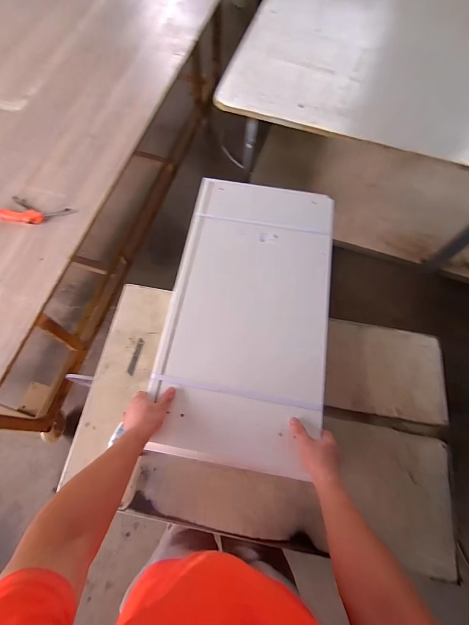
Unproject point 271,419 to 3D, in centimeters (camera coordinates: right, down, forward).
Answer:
(8.3, 24.6, 68.8)

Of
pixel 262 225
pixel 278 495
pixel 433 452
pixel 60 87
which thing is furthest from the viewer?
pixel 60 87

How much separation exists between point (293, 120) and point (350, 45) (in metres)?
0.583

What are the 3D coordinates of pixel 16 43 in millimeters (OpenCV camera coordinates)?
(-975, -1192, 1364)

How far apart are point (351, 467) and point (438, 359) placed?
0.390 metres

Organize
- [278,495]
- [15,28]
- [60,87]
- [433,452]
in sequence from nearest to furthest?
[278,495], [433,452], [60,87], [15,28]

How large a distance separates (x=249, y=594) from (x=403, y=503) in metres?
0.533

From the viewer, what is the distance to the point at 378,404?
81.1cm

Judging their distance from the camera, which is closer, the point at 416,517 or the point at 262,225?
the point at 416,517

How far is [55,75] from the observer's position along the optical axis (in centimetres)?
130.1

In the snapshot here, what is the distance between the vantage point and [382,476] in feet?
2.435

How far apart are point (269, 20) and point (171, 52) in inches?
17.49

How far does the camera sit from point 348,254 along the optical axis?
6.732 ft

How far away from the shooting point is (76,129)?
114.5 centimetres

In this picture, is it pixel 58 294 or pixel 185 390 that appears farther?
pixel 58 294

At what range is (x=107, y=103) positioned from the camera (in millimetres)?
1206

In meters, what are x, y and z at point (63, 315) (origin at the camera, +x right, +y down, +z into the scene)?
(-0.963, 0.022, 1.653)

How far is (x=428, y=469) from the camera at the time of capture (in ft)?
2.418

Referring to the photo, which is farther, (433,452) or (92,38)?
(92,38)

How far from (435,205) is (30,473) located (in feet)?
7.908

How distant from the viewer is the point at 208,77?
2096 millimetres

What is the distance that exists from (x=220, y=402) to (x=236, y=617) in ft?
1.354

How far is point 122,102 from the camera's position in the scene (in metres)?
1.219
